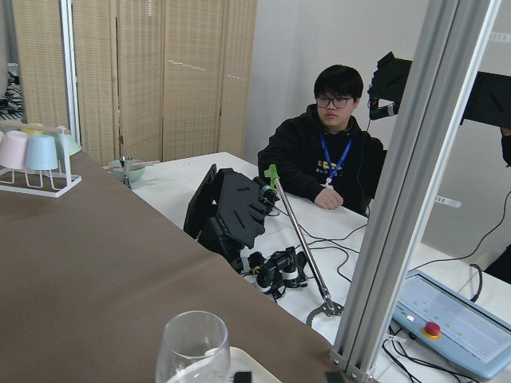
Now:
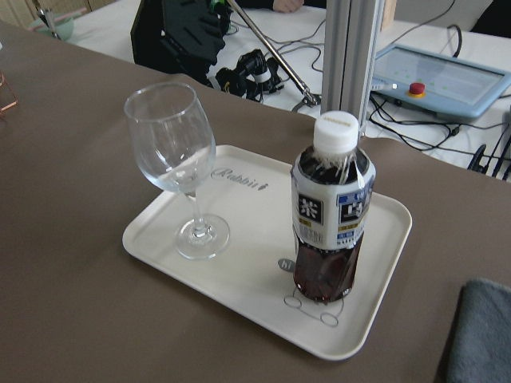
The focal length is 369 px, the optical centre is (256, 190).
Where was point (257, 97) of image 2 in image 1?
[280, 289]
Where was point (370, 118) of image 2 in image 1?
[383, 345]
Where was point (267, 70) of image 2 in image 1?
[296, 270]
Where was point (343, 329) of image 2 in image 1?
out of view
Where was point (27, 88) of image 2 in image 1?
[86, 228]
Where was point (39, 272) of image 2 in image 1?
out of view
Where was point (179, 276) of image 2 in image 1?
out of view
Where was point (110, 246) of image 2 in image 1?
out of view
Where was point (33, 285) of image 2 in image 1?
out of view
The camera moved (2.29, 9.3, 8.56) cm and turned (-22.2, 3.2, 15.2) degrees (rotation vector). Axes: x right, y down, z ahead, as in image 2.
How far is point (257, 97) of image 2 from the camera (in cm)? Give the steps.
Same point in image 1: (280, 289)
Lens distortion: small
Without the rotation = (280, 289) rotated by (22.2, -3.2, -15.2) degrees = (265, 138)
Disparity in y = 138 − 97 = 41 px
Pixels from centre = 138 − 190 = -52 px
Depth = (focal length × move down − pixels from centre × move ahead) / disparity = (369 × 9.3 − (-52) × 8.56) / 41 = (3431.7 − (-445.12)) / 41 = 3876.82 / 41 = 94.6 cm
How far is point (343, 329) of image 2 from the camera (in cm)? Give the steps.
Same point in image 1: out of view, so can't triangulate
Depth by eye ≈ 37.6 cm
